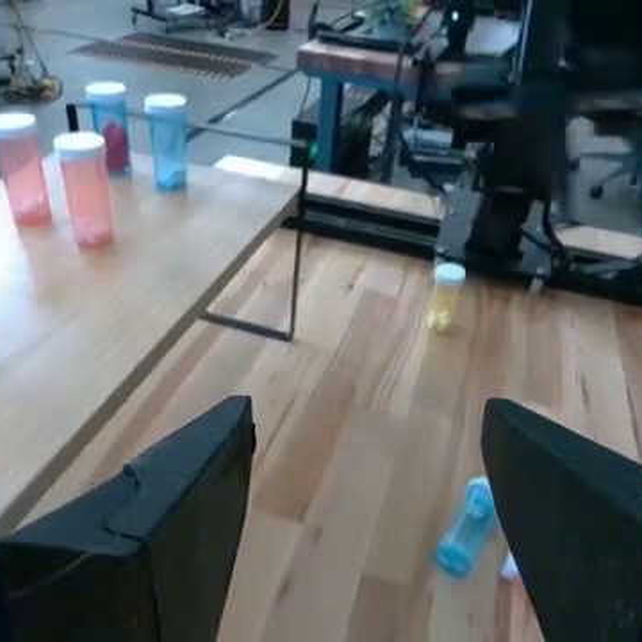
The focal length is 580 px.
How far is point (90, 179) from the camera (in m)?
0.315
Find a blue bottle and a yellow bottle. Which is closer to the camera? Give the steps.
Blue bottle: pixel (166, 106), depth ≈ 37.6 cm
Yellow bottle: pixel (448, 273), depth ≈ 51.9 cm
Compare the depths: 37.6 < 51.9
Answer: blue bottle
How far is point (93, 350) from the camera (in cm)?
26.7
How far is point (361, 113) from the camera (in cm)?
193.6
